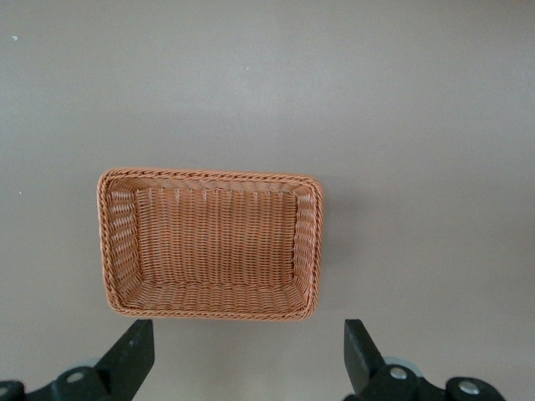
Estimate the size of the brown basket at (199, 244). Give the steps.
Physical span ≈ 34.0 cm
Edge pixels: (101, 241), (320, 247)
Span in the image = √((320 - 101)² + (247 - 241)²) = 219 px
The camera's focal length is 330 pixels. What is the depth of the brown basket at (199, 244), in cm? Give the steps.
Distance from the camera = focal length · physical span / span in the image = 330 · 34.0 / 219 = 51.2 cm
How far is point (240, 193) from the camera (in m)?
0.545
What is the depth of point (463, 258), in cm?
58.0
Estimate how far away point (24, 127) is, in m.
0.522
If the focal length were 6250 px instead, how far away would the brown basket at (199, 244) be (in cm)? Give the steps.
Distance from the camera = focal length · physical span / span in the image = 6250 · 34.0 / 219 = 970.3 cm
